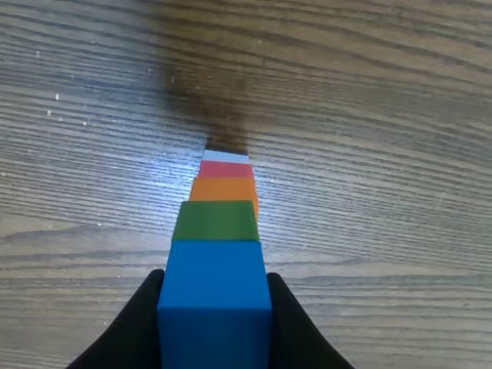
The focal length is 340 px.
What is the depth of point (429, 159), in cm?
19.4
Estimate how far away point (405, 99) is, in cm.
18.2
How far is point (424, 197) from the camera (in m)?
0.203
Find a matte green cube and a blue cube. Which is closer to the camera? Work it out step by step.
Matte green cube: at (212, 220), depth ≈ 10.4 cm
Blue cube: at (215, 301), depth ≈ 7.6 cm
Comparison: 7.6 < 10.4
Closer: blue cube
